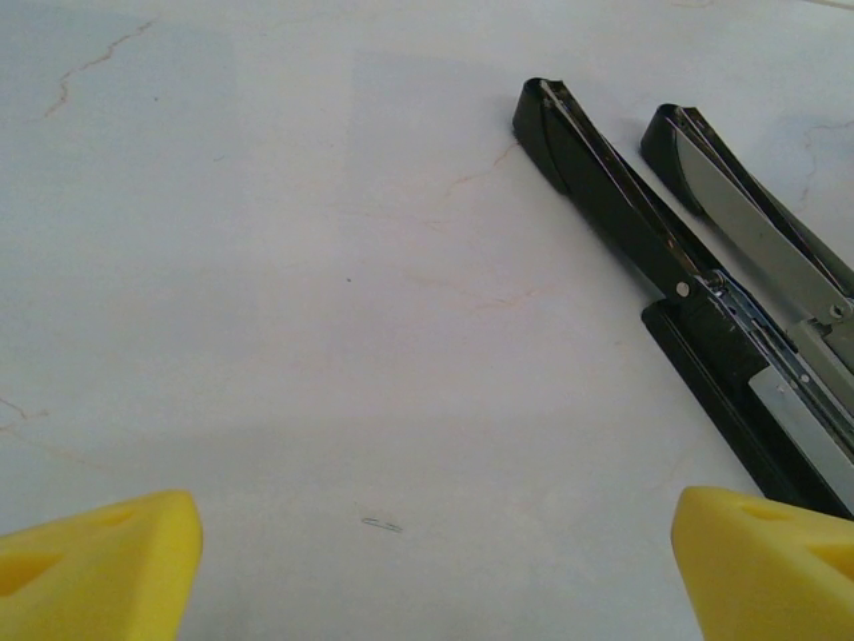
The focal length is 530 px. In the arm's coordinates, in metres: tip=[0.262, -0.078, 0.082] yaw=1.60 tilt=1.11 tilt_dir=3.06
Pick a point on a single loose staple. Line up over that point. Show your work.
Single loose staple: at (380, 524)
Going straight down, the gripper lands at: (381, 590)
Gap right in the picture ≈ -0.001 m
Gap up in the picture ≈ 0.018 m
Picture right, in the arm's axes = (cos(yaw), sin(yaw)) = (cos(1.60), sin(1.60)) = (-0.029, 1.000)
Picture up, in the arm's axes = (-sin(yaw), cos(yaw)) = (-1.000, -0.029)
Move = gap right × picture right + gap up × picture up = -0.001 × (-0.029, 1.000) + 0.018 × (-1.000, -0.029) = (-0.018, -0.002) m
Target = tip + move = (0.262, -0.078) + (-0.018, -0.002) = (0.244, -0.080) m
Distance to move = √((-0.018)² + (-0.002)²) = 0.018 m
Lined up before moving (within 0.02 m)? 0.018 < 0.02, so yes
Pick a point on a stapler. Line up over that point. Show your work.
Stapler: at (607, 187)
Going straight down, the gripper lands at: (381, 590)
Gap right in the picture ≈ 0.093 m
Gap up in the picture ≈ 0.168 m
Picture right, in the arm's axes = (cos(yaw), sin(yaw)) = (cos(1.60), sin(1.60)) = (-0.029, 1.000)
Picture up, in the arm's axes = (-sin(yaw), cos(yaw)) = (-1.000, -0.029)
Move = gap right × picture right + gap up × picture up = 0.093 × (-0.029, 1.000) + 0.168 × (-1.000, -0.029) = (-0.171, 0.088) m
Target = tip + move = (0.262, -0.078) + (-0.171, 0.088) = (0.091, 0.010) m
Distance to move = √((-0.171)² + 0.088²) = 0.192 m
Lined up before moving (within 0.02 m)? 0.192 ≥ 0.02, so no
